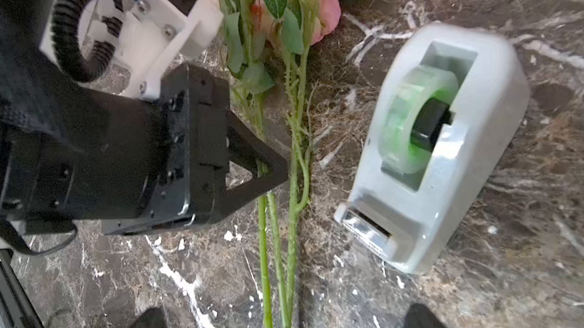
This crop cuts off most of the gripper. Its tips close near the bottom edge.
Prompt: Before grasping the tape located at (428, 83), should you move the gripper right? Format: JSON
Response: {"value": true}

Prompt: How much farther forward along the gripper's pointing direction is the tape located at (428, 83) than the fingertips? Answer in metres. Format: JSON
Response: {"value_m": 0.082}

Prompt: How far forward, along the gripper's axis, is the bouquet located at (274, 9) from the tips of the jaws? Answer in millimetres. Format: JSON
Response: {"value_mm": 162}

